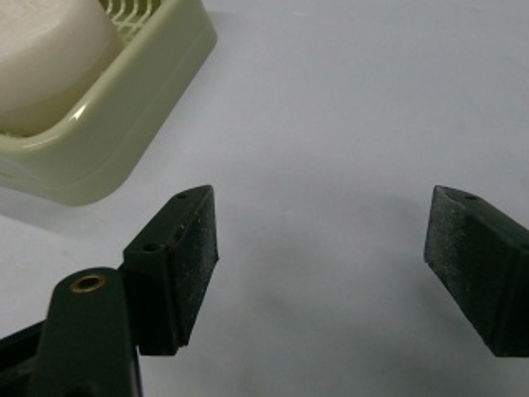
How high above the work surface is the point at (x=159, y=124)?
0.0 centimetres
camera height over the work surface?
11.5 centimetres
